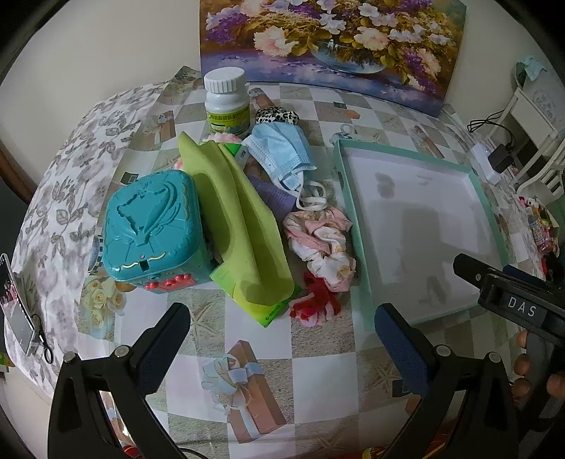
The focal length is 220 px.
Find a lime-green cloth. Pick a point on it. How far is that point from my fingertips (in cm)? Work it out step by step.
Where the fingertips would meet: pixel (281, 298), depth ≈ 13.1 cm
Lime-green cloth: pixel (254, 273), depth ≈ 15.4 cm
Forward = object depth - fingertip depth = 15.4 - 13.1 = 2.3 cm
Right of the fingertips ≈ -2.0 cm
Down from the fingertips ≈ -1.2 cm
Distance = sqrt(forward^2 + right^2 + down^2) = sqrt(2.3^2 + (-2.0)^2 + (-1.2)^2) = 3.3 cm
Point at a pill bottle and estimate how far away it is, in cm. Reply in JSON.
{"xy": [226, 104], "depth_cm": 21.7}
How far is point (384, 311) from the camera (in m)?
0.095
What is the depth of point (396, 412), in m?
0.150
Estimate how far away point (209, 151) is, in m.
0.183
